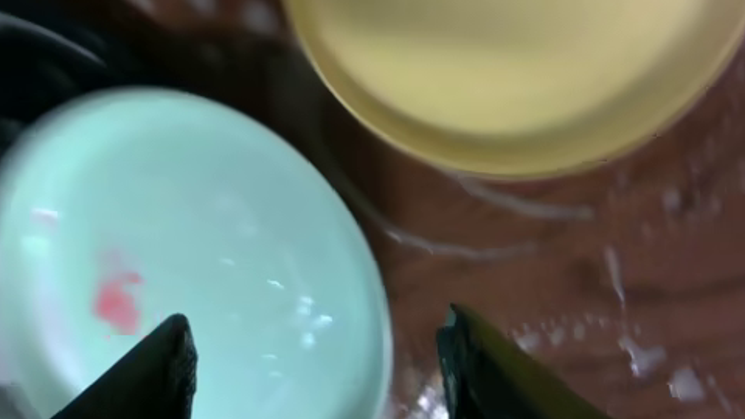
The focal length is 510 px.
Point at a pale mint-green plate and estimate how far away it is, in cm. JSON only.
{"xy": [151, 190], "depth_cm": 22.0}
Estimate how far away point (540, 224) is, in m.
0.22
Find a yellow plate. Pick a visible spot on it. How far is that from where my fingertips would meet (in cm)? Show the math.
Where the fingertips would meet: pixel (303, 350), depth ≈ 9.5 cm
Yellow plate: pixel (520, 17), depth ≈ 21.2 cm
Forward = object depth − fingertip depth = 21.2 − 9.5 = 11.7 cm
Right of the fingertips ≈ 9.2 cm
Down from the fingertips ≈ -9.7 cm
Distance = √(forward² + right² + down²) = √(11.7² + 9.2² + (-9.7)²) = 17.8 cm
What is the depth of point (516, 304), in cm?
22.6
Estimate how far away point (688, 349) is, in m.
0.22
